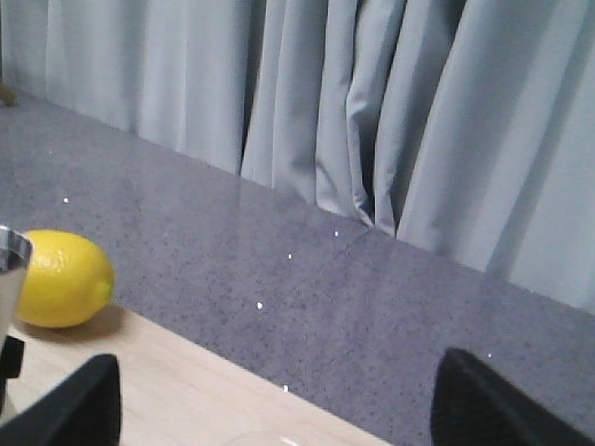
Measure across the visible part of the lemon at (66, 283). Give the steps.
Actual size: about 6.3 cm
Edges: (61, 327), (72, 233)
Size in the image = sqrt((72 - 61)^2 + (327 - 233)^2) = 95 px
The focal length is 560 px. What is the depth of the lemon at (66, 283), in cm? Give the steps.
Distance = focal length * actual size / size in the image = 560 * 6.3 / 95 = 37.1 cm
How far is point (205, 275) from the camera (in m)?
0.526
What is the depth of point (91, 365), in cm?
10.5
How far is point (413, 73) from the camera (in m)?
0.574
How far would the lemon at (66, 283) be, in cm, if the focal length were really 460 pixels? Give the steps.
Distance = focal length * actual size / size in the image = 460 * 6.3 / 95 = 30.5 cm
